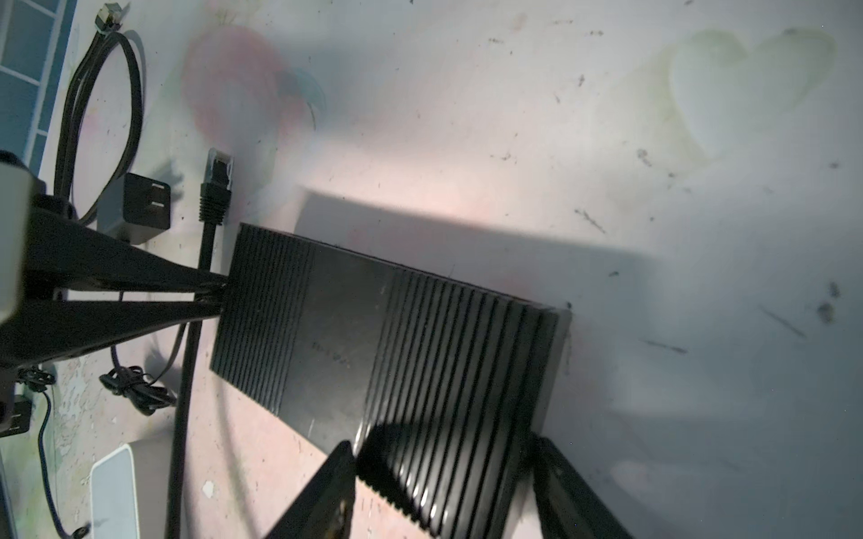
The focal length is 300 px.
If you spun the picture half a turn, which of the Ethernet connector at pixel [217, 187] or the casing at pixel [373, 345] would sit higher in the frame?
(A) the Ethernet connector
(B) the casing
-> (B) the casing
Pulling the Ethernet connector at pixel [217, 187] to centre it in the picture: is the leading edge its right or left side?
(A) right
(B) left
-> (A) right
If the Ethernet connector at pixel [217, 187] and the casing at pixel [373, 345] swapped places, which one would move leftward in the picture, the casing at pixel [373, 345] or the Ethernet connector at pixel [217, 187]?
(A) the Ethernet connector
(B) the casing
-> (B) the casing
Which of the casing at pixel [373, 345] or the Ethernet connector at pixel [217, 187] could a straight wire from the camera reach only using the longer length?
(A) the Ethernet connector
(B) the casing
-> (A) the Ethernet connector
If they were matching objects, which would take up more pixels in this wrist-camera shot, the Ethernet connector at pixel [217, 187] or the casing at pixel [373, 345]?
(A) the Ethernet connector
(B) the casing
-> (B) the casing
